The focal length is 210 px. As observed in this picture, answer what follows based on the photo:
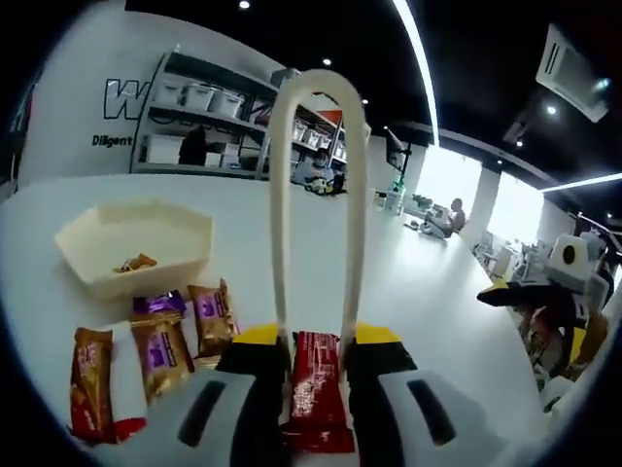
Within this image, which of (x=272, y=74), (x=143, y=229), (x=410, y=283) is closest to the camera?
(x=143, y=229)

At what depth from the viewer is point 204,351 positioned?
0.312 feet

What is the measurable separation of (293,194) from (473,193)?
17.281ft

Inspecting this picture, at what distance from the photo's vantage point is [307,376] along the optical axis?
85mm

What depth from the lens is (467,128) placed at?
3.196 metres

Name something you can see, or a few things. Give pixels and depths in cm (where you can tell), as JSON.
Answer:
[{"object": "red snack bar", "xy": [315, 399], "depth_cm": 6.9}, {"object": "cream hexagonal container", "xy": [136, 243]}]

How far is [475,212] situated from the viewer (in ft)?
13.252

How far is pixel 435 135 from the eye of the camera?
148.07 inches

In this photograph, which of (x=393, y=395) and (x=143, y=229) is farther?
(x=143, y=229)

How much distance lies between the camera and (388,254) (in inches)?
16.20

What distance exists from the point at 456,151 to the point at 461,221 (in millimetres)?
2113

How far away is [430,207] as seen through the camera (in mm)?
3349

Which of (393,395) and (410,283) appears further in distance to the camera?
(410,283)

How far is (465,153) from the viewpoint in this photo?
13.173ft

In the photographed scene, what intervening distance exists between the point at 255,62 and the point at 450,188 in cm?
504.3

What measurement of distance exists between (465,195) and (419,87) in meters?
2.992

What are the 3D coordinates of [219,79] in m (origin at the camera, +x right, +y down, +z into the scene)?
(-1.140, -1.834, 1.725)

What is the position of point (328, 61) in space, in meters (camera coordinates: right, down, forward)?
(0.190, -2.558, 2.261)
